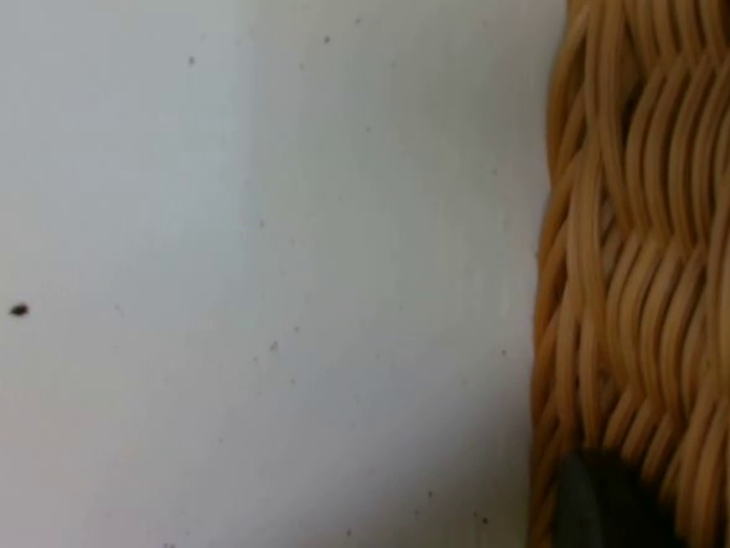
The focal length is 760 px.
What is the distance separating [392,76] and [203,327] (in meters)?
0.055

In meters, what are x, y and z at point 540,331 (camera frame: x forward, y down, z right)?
(0.165, 0.013, 0.038)

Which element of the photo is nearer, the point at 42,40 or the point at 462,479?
the point at 42,40

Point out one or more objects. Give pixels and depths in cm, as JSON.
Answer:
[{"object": "woven basket wall", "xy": [642, 284], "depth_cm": 13.9}]

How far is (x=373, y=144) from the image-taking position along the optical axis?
0.500 feet

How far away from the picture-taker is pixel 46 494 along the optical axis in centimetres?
12.9

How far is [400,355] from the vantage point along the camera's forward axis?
0.513 feet

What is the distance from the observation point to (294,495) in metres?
0.145

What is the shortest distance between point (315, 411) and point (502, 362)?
48mm

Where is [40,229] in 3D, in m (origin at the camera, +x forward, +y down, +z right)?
(0.120, -0.007, -0.051)

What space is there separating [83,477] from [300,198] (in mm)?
62

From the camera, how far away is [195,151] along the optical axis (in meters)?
0.128

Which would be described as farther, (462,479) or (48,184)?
(462,479)

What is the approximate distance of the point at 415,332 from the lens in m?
0.158

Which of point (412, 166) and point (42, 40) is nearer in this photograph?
point (42, 40)

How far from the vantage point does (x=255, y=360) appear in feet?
0.452

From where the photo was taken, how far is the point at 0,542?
0.126 metres

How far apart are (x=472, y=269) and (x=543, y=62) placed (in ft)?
0.153
